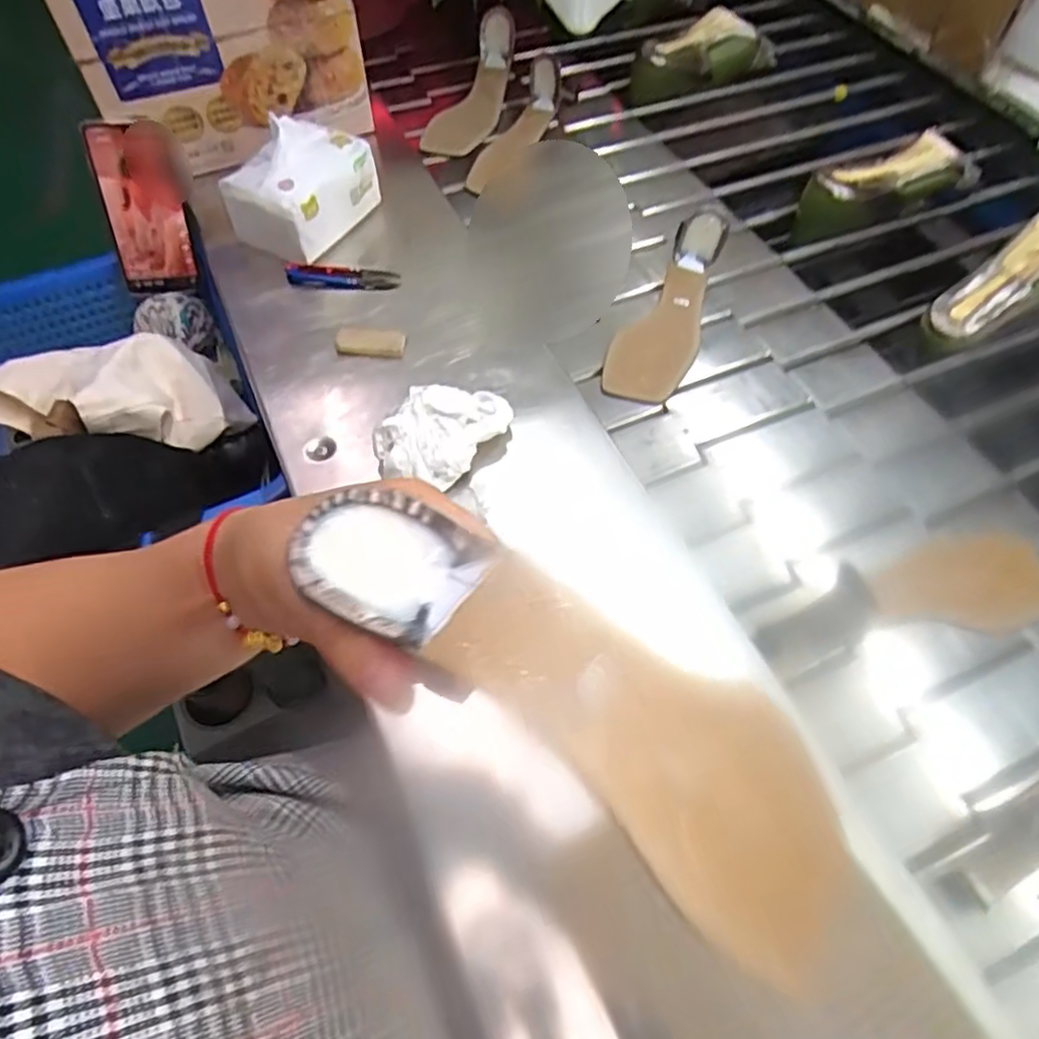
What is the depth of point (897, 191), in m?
0.749
